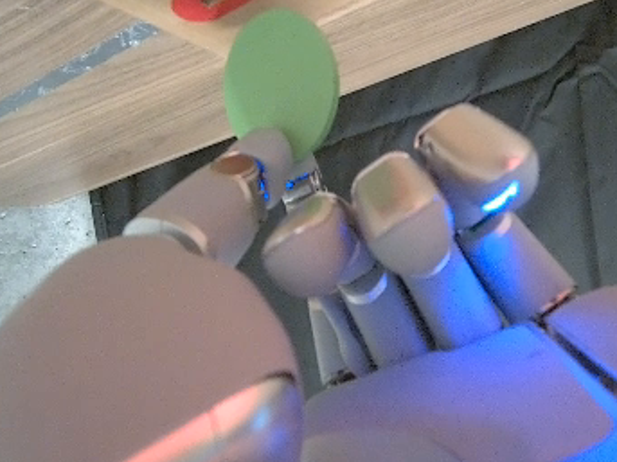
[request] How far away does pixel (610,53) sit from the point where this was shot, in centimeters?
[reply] Approx. 40.9 centimeters.
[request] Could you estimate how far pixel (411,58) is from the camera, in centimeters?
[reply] Approx. 46.1 centimeters.
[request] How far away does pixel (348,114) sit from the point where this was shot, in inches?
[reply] Approx. 21.1 inches.
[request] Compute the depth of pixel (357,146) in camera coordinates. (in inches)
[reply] Approx. 21.1 inches.
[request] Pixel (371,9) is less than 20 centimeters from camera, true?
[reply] No.
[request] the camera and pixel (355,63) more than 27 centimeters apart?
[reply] Yes.
